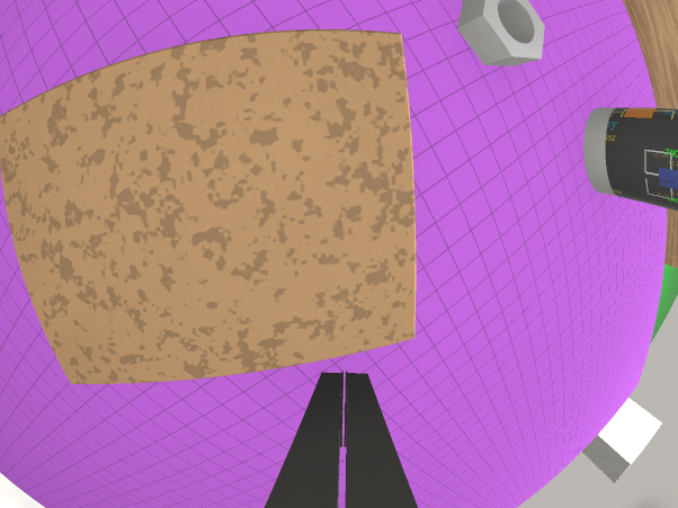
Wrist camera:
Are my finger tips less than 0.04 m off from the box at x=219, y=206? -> nope
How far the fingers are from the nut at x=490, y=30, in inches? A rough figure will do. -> 6 in, roughly.
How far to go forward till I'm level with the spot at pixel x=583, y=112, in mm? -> It's 64 mm.
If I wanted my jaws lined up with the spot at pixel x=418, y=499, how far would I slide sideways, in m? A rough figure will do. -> Roughly 0.06 m right.
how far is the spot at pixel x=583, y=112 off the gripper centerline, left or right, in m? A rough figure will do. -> That's 0.13 m right.
